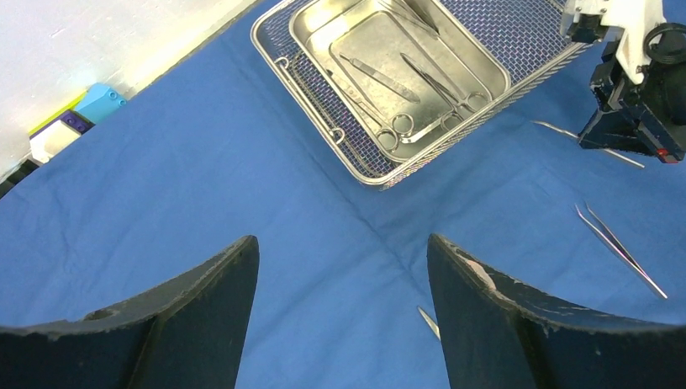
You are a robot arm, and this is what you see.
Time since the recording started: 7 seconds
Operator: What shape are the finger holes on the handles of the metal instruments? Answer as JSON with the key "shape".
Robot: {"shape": "round"}
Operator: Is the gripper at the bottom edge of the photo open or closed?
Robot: The gripper is open.
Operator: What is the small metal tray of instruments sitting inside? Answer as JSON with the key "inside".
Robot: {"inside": "a larger perforated metal basket"}
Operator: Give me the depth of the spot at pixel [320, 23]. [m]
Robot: 0.464 meters.
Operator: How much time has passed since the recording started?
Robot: 7 seconds have passed since the recording started.
